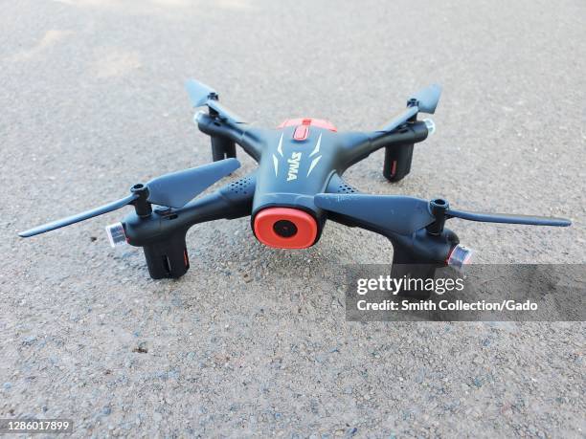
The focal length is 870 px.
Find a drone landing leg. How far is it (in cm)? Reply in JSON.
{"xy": [168, 256], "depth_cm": 39.1}
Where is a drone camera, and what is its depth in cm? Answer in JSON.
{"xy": [285, 228], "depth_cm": 37.2}
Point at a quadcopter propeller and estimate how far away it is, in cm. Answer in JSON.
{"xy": [414, 212], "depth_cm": 35.4}
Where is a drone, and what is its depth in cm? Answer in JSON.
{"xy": [295, 190], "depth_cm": 37.5}
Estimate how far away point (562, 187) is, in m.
0.472
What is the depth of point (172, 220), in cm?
37.9
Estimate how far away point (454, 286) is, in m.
0.400
